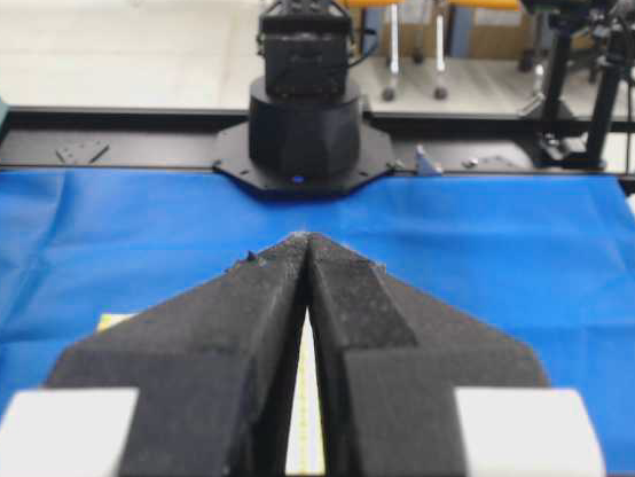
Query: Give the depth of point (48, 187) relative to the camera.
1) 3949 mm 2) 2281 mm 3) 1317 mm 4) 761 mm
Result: 4) 761 mm
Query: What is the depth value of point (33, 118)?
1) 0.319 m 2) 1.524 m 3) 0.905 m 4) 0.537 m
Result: 3) 0.905 m
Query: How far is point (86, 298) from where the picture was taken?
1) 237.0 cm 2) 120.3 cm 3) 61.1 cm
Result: 3) 61.1 cm
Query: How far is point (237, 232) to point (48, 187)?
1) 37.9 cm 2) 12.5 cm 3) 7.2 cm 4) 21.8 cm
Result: 4) 21.8 cm
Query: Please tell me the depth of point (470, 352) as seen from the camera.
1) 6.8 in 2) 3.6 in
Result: 2) 3.6 in
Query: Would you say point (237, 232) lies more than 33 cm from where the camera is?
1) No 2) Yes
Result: 2) Yes
